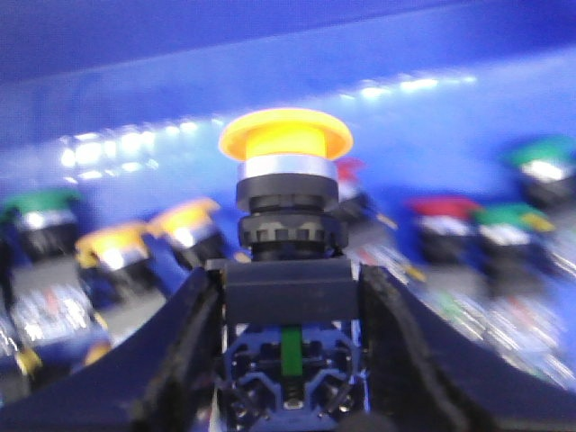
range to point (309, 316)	101 mm.
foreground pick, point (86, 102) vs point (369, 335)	Point (369, 335).
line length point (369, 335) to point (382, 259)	142 mm.
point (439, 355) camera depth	72 mm.
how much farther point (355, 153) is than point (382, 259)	37 mm.
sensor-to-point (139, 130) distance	275 mm.
